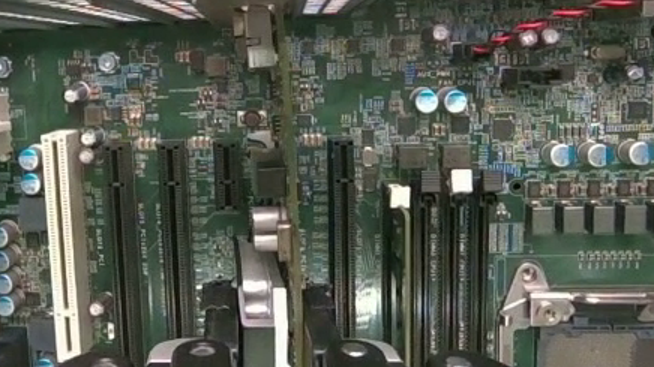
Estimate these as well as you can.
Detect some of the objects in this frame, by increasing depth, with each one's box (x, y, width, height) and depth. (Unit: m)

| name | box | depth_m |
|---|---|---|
| silver capacitor | [616, 139, 35, 27] | 0.198 |
| silver capacitor | [578, 141, 30, 27] | 0.200 |
| silver capacitor | [540, 141, 32, 27] | 0.201 |
| black memory slot | [327, 138, 29, 199] | 0.210 |
| white PCI slot | [40, 130, 53, 233] | 0.210 |
| black expansion slot | [213, 141, 31, 70] | 0.212 |
| silver capacitor | [63, 81, 29, 24] | 0.215 |
| black memory slot | [158, 141, 38, 198] | 0.221 |

